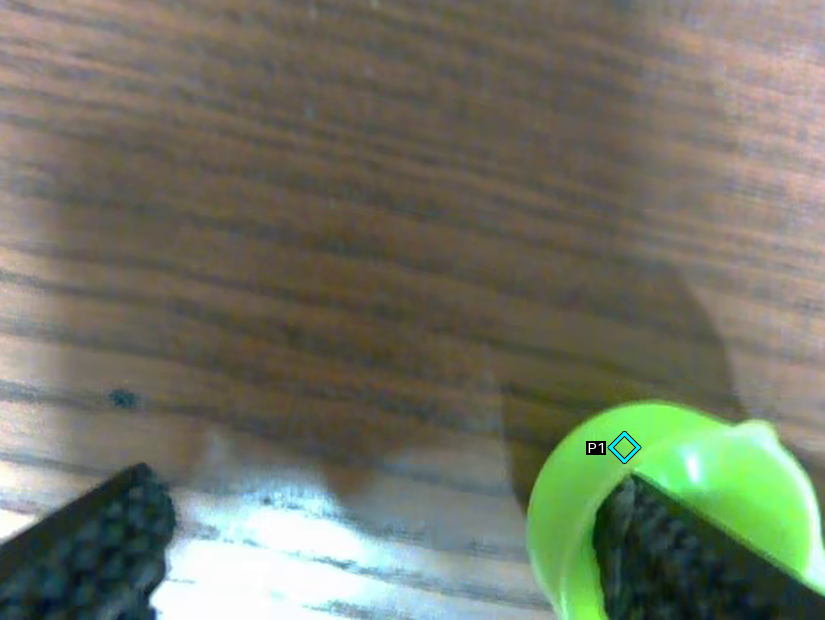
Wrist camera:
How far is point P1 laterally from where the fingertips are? 40 mm to the right.
